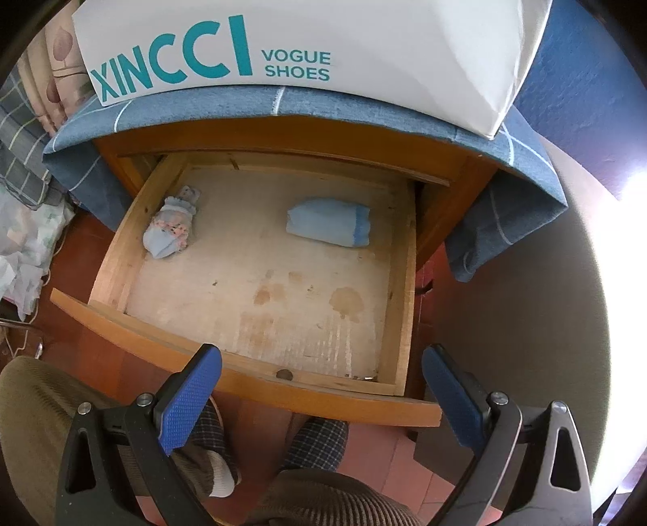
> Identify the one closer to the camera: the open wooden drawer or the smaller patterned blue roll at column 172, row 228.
The open wooden drawer sits closer.
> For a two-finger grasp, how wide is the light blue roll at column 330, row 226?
roughly 5.3 centimeters
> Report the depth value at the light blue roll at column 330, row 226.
Estimated at 27.5 centimeters.
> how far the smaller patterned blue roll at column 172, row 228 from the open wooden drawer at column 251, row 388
That's roughly 24.4 centimeters.
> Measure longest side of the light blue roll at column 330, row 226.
My estimate is 9.5 centimeters.
